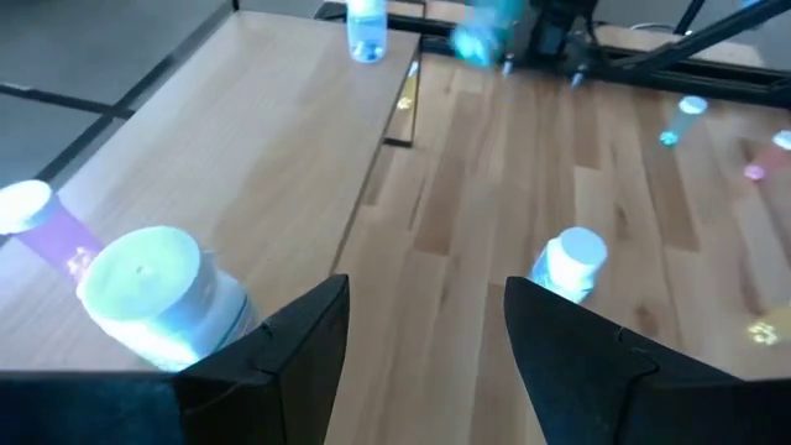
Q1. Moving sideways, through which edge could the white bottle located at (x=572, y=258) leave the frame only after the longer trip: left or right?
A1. left

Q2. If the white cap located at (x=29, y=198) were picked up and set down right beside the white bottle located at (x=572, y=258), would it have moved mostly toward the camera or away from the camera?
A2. away from the camera

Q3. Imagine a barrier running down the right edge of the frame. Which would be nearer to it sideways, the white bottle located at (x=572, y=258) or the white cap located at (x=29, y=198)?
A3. the white bottle

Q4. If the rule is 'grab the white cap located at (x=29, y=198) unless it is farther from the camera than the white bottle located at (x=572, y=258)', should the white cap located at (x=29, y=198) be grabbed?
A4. yes

